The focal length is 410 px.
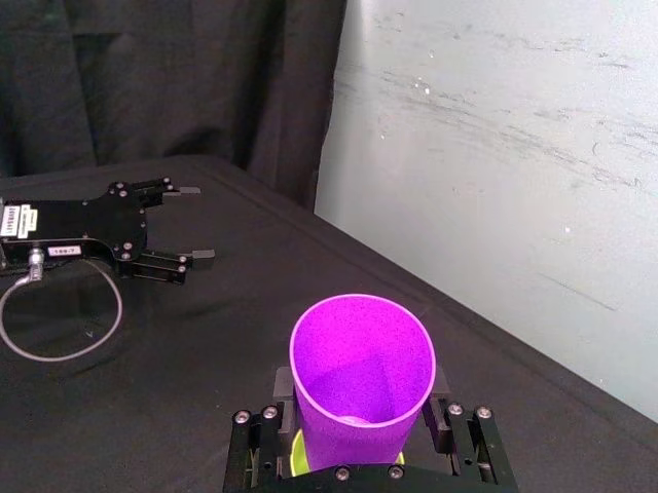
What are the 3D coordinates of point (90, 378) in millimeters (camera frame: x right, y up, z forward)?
(-206, -107, 341)

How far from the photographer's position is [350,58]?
85.8cm

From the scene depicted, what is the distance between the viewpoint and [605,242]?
592mm

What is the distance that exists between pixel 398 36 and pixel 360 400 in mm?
745

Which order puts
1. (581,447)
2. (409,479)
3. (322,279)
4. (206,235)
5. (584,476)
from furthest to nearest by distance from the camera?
(206,235) → (322,279) → (581,447) → (584,476) → (409,479)

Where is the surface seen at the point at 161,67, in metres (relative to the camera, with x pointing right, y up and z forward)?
(-0.300, 0.326, 0.703)

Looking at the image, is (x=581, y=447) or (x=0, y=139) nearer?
(x=581, y=447)

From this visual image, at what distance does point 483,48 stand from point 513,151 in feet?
0.568

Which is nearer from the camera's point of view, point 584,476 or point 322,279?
point 584,476

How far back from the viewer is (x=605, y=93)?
546mm

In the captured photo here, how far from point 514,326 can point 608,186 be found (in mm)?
290

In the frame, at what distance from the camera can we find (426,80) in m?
0.741

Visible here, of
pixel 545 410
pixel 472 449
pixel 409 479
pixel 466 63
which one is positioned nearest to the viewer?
pixel 409 479

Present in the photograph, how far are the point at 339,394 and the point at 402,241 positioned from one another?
706 mm

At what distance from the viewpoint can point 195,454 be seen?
0.977 ft

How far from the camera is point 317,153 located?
2.733 ft

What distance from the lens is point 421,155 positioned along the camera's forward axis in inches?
31.22

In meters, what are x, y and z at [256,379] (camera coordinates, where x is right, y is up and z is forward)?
(-0.069, -0.114, 0.364)

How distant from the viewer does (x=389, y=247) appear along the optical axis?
0.923m

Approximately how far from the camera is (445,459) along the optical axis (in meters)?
0.320

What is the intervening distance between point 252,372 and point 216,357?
0.125 feet

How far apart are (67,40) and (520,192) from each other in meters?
0.758

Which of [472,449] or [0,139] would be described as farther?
[0,139]
